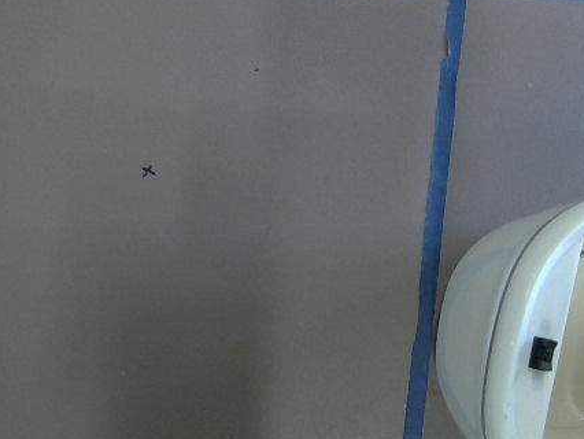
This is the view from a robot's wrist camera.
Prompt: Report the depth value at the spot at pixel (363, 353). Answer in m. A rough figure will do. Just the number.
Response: 0.36

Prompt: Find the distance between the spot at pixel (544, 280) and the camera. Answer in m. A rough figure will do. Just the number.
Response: 0.23

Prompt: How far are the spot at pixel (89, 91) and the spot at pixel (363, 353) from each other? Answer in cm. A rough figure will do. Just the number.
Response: 22

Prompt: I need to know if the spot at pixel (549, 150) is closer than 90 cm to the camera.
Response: yes

